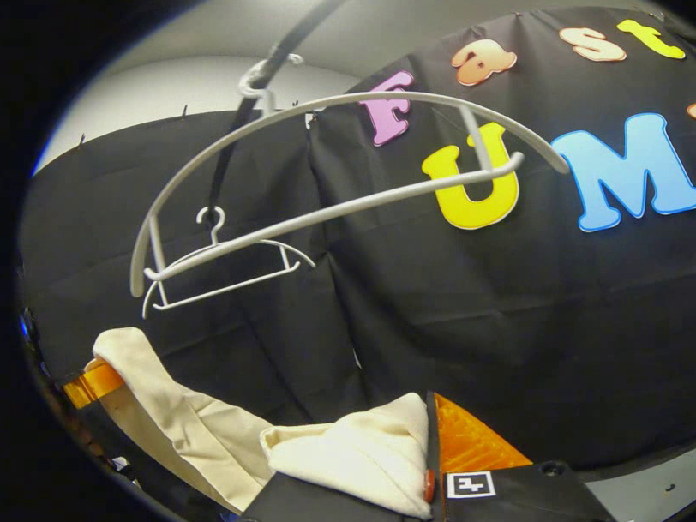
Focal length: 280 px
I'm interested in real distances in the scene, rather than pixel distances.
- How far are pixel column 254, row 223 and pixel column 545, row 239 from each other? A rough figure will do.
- 95 cm
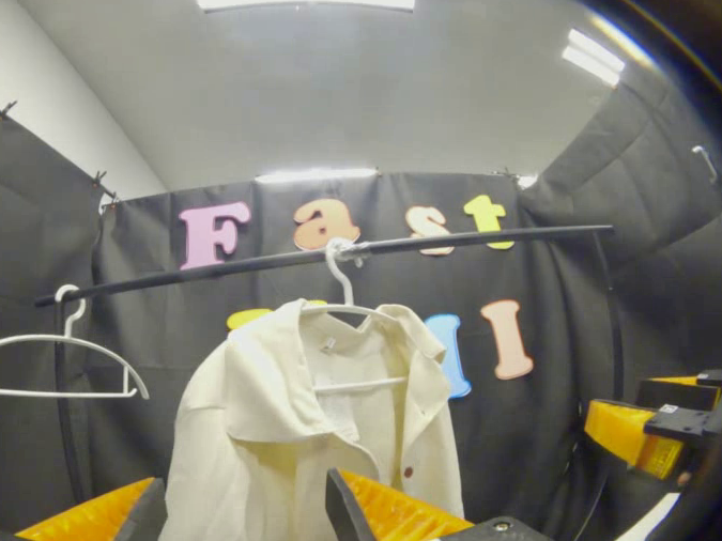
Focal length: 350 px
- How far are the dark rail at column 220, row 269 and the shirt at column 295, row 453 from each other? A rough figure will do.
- 29 cm
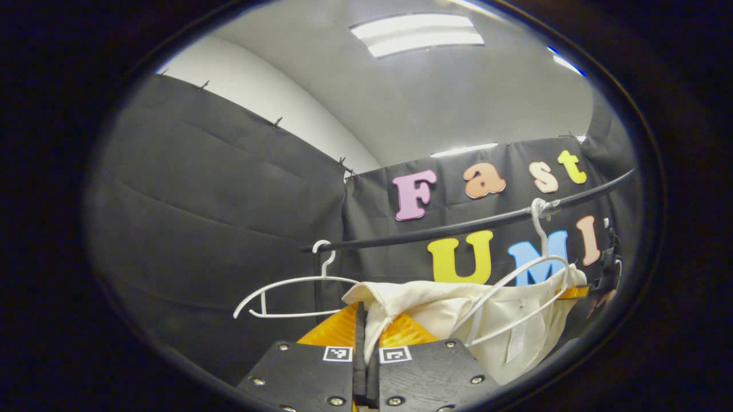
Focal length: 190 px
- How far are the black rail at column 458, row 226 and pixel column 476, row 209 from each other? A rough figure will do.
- 70 cm
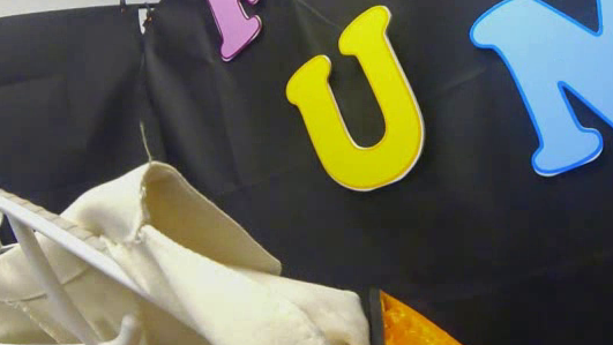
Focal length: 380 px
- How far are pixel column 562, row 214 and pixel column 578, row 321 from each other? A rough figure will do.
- 21 cm
